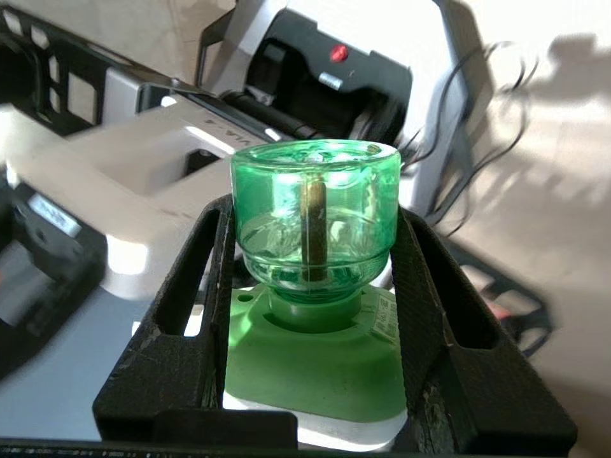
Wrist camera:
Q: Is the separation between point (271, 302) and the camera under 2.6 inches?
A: No
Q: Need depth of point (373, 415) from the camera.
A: ~4.0 inches
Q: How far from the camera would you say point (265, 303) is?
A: ~4.6 inches
